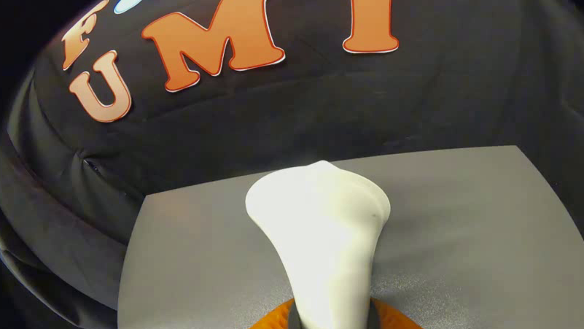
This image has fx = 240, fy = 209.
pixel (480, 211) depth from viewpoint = 0.15 metres.
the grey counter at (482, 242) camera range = 0.13 metres.
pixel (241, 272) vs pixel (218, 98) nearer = Pixel (241, 272).
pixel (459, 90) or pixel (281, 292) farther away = Pixel (459, 90).
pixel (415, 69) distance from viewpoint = 0.63 metres.
